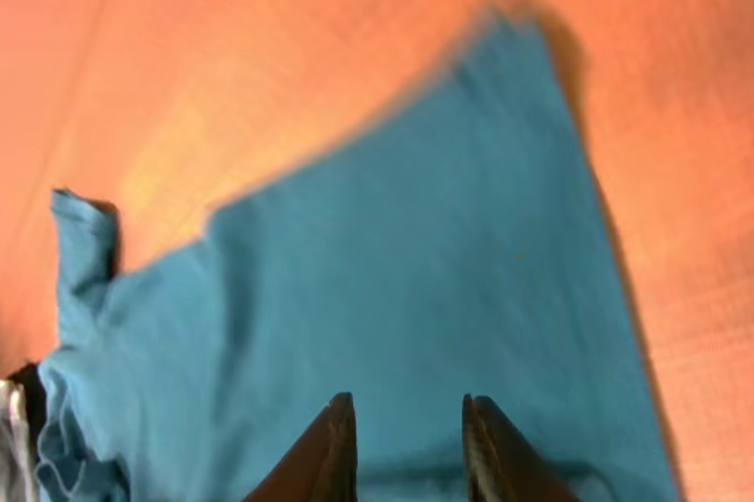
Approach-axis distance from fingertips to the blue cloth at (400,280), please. 10.8 centimeters
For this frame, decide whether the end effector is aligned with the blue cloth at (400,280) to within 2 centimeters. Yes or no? No
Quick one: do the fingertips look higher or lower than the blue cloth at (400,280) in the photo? Lower
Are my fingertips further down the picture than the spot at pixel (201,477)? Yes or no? No
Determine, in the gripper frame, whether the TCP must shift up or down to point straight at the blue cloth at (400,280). Down
